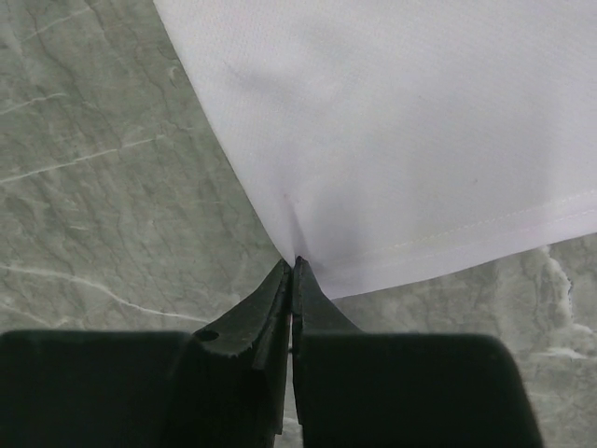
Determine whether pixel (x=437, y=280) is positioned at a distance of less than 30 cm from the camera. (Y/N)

Y

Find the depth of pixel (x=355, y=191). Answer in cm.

That's 14.0 cm.

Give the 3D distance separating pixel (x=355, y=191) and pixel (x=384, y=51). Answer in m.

My estimate is 0.049 m.

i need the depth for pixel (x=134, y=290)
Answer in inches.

That's 6.3 in.

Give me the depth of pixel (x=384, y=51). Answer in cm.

Roughly 11.8 cm.

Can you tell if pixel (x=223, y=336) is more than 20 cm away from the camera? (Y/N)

N

